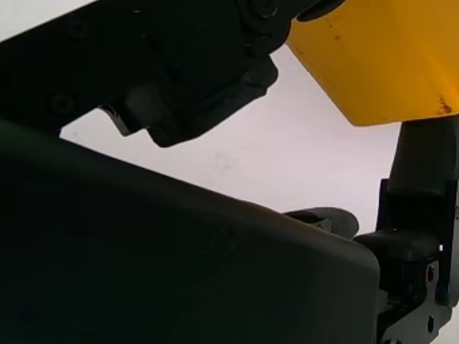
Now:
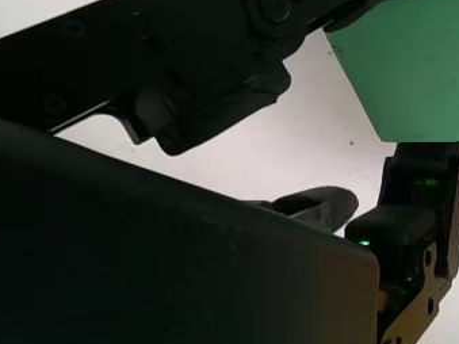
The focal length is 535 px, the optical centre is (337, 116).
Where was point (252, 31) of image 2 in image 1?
on the gripper
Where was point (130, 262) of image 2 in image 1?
on the gripper
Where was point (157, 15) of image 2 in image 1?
on the gripper
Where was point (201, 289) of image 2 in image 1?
on the gripper
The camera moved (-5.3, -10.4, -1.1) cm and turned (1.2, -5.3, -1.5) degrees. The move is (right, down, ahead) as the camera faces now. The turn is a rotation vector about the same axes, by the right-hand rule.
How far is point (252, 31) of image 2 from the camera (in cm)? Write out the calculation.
Match in image 1: it moves with the camera, so can't triangulate
Estimated depth ≈ 9.2 cm
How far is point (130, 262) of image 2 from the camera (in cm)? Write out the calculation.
Match in image 1: it moves with the camera, so can't triangulate
Estimated depth ≈ 5.8 cm
